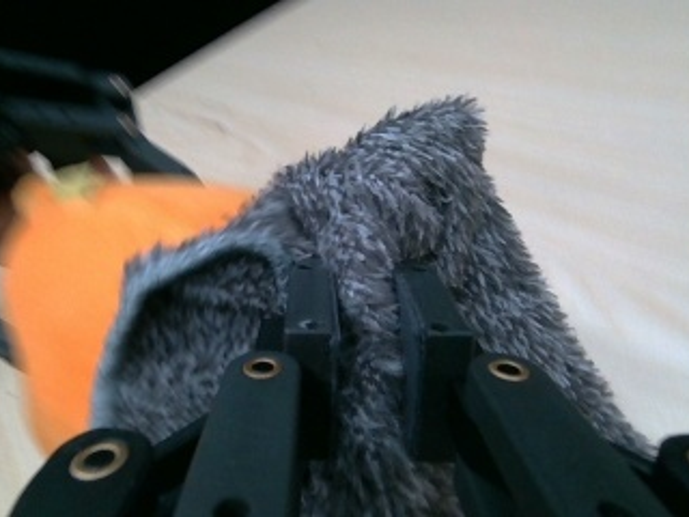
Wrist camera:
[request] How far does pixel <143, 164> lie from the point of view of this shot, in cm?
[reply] 18.1 cm
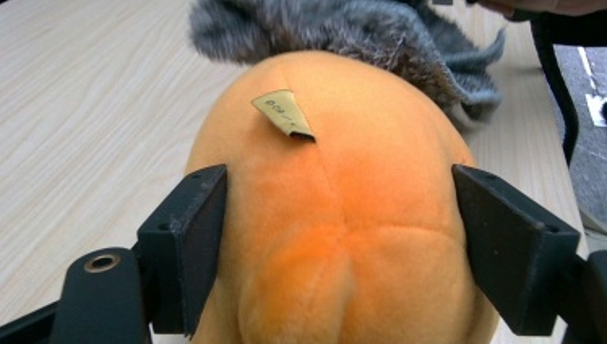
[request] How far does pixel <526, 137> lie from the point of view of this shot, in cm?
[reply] 23.3 cm
